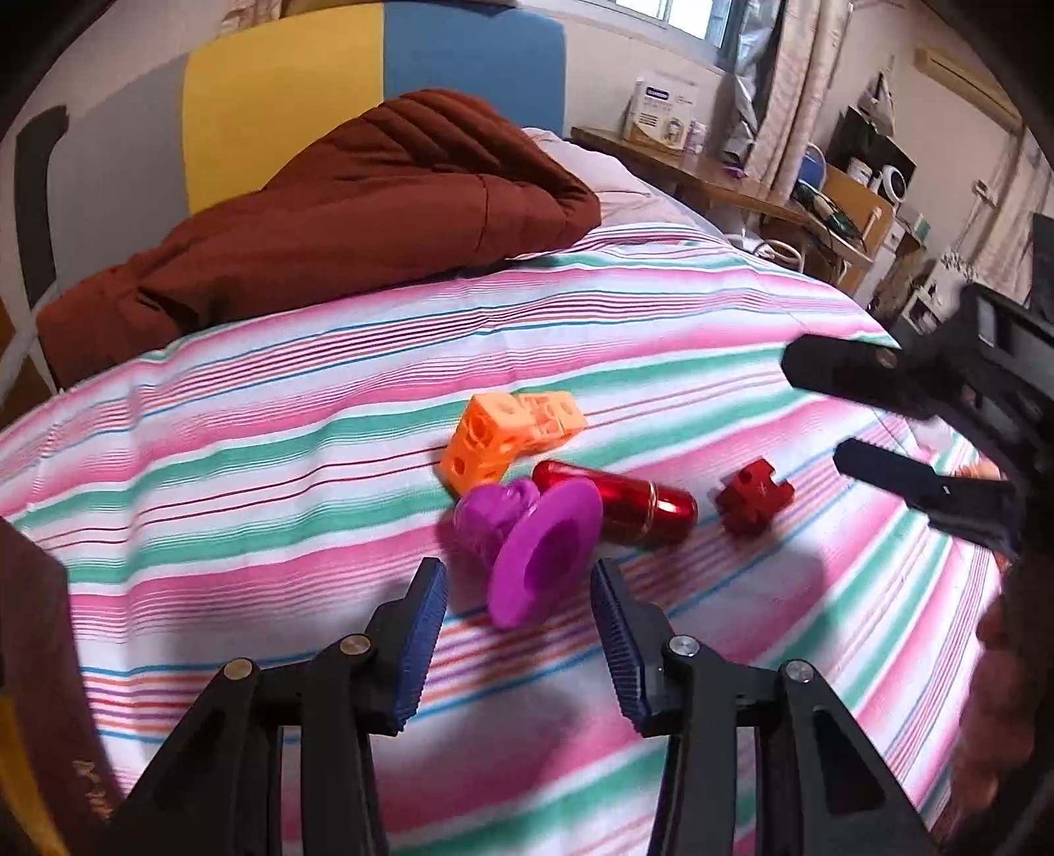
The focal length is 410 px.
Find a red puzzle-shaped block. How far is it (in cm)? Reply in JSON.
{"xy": [751, 494], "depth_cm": 17.6}
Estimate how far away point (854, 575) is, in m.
0.168
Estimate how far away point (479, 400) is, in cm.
14.9
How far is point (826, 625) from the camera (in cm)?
15.0
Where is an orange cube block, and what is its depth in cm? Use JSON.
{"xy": [508, 428], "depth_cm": 14.8}
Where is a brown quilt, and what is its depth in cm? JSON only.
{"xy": [343, 205], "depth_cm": 21.0}
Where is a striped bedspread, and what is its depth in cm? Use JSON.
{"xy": [264, 461], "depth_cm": 16.2}
